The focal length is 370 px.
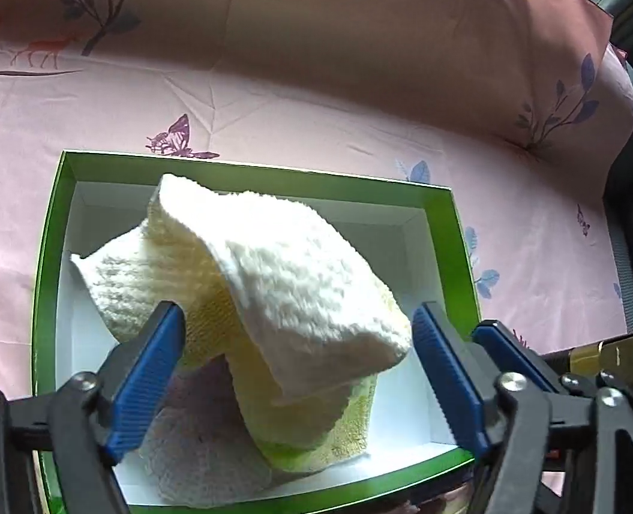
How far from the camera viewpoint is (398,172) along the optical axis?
1.137 ft

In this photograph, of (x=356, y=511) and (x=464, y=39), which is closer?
(x=356, y=511)

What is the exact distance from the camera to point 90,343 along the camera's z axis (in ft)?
0.651

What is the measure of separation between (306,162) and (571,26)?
16.54 inches

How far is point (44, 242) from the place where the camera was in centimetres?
14.7

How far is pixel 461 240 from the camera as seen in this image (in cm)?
25.4

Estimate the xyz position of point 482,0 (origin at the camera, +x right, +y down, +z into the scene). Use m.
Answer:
(0.196, -0.285, 0.314)

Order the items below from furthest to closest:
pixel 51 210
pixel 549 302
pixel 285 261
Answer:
pixel 549 302
pixel 51 210
pixel 285 261

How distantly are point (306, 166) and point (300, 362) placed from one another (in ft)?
0.694

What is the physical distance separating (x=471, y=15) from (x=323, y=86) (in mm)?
200

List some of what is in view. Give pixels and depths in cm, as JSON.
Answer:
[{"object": "green box", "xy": [457, 252], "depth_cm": 25.7}, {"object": "pale pink cloth", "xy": [194, 444], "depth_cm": 17.3}]

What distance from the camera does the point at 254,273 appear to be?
0.120 meters

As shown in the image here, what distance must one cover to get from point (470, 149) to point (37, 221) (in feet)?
1.476

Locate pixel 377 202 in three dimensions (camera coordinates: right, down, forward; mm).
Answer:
(46, -40, 269)

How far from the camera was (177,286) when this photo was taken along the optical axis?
13.3cm

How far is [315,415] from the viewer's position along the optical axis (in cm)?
17.0

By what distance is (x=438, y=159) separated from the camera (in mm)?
377

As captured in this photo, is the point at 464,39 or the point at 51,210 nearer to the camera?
the point at 51,210
